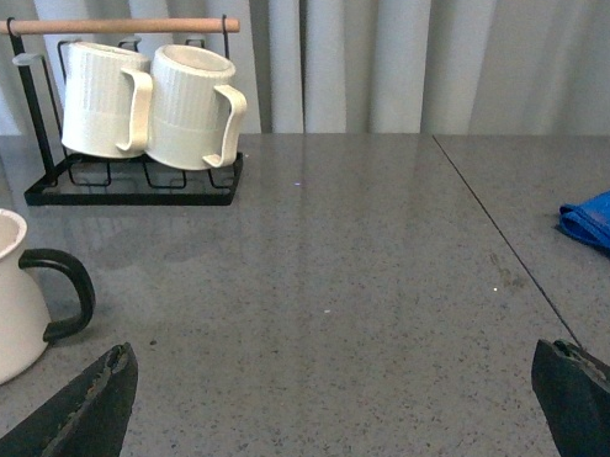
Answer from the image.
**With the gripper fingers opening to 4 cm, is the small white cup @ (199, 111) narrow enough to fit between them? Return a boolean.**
false

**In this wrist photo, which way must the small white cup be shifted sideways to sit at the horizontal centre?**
right

